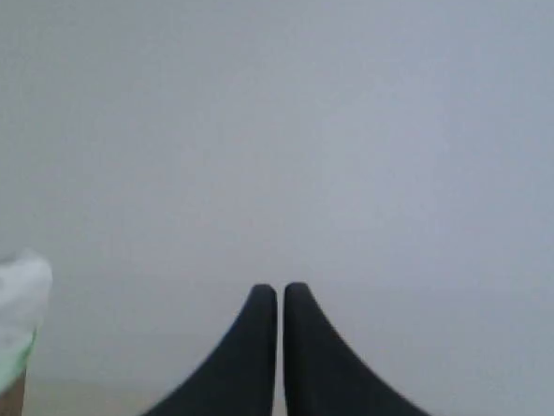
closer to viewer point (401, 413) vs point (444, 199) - Point (401, 413).
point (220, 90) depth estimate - 25.6 inches.
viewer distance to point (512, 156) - 23.5 inches.
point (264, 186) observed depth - 26.0 inches.
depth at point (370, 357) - 26.2 inches.
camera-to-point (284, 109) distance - 25.2 inches.
